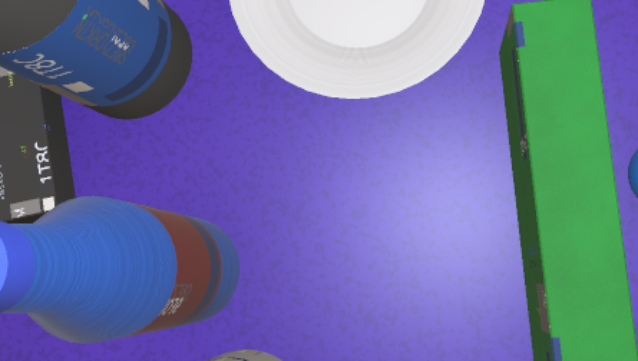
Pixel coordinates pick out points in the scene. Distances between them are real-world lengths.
The estimated distance from the spot at pixel <587, 222> to the spot at pixel <267, 63> is 0.202 meters.
Relative to the camera, the spot at pixel <184, 278> sits at a depth of 0.380 meters.
In this photo, of the spot at pixel <3, 214> and the spot at pixel <587, 222>, the one closer to the camera is the spot at pixel <587, 222>.
Along the camera's viewing axis, the spot at pixel <63, 17> is 0.349 meters out.
